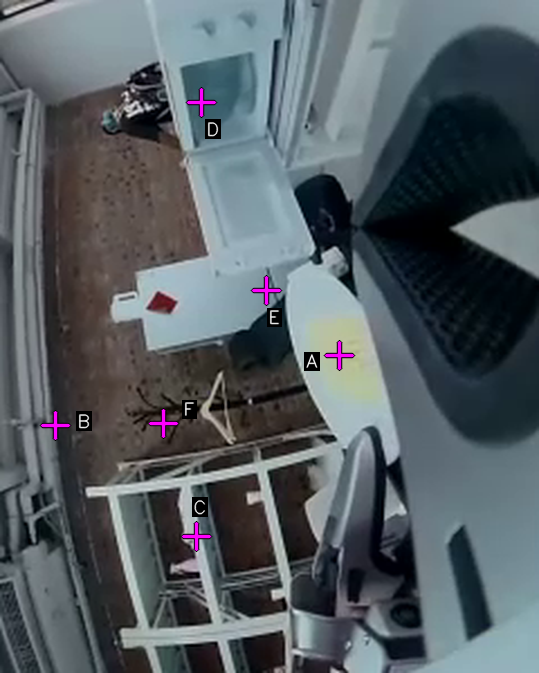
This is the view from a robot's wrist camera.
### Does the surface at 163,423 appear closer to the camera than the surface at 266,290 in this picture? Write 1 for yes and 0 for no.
0

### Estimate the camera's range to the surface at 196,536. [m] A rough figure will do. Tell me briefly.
Estimated at 1.8 m.

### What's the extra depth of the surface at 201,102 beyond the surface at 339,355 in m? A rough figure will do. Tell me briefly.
Roughly 0.5 m farther from the camera.

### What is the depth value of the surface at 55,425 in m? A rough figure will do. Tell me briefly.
Somewhere near 2.4 m.

